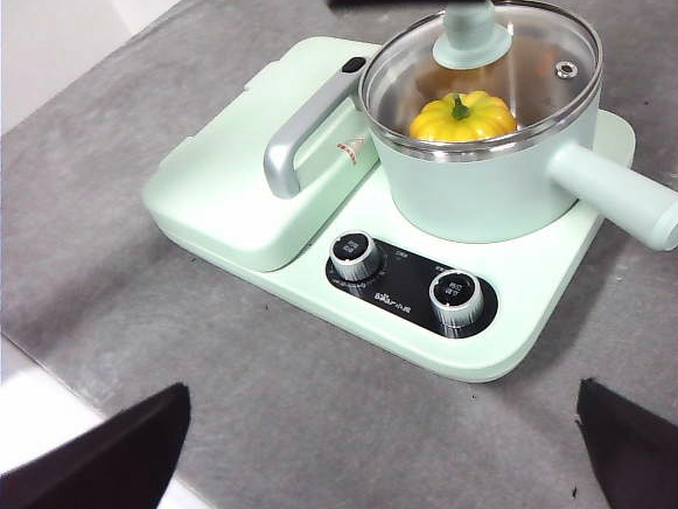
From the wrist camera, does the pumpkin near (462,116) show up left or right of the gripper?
right
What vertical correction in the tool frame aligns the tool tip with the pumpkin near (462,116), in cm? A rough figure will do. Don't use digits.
four centimetres up
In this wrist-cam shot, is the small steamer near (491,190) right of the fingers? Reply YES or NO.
YES
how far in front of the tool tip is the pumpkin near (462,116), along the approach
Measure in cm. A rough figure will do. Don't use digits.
twenty-nine centimetres
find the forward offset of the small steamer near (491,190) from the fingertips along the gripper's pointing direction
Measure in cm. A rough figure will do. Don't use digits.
twenty-two centimetres
